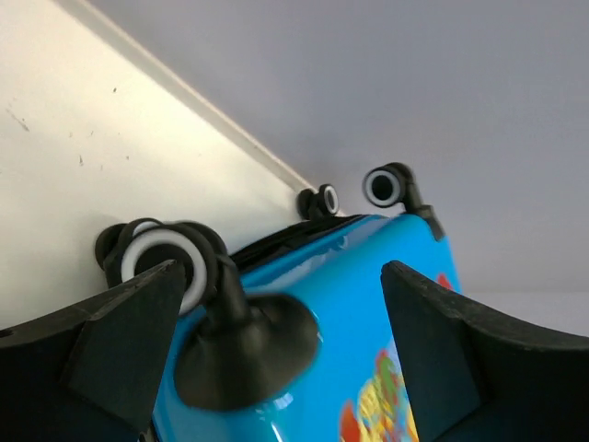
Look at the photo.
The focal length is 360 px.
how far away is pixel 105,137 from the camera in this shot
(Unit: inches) 14.4
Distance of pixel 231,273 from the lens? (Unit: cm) 20.2
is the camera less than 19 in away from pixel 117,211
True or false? true
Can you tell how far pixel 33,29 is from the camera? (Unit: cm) 33.0
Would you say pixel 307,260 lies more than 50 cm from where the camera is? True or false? false
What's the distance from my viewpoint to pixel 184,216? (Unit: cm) 42.5
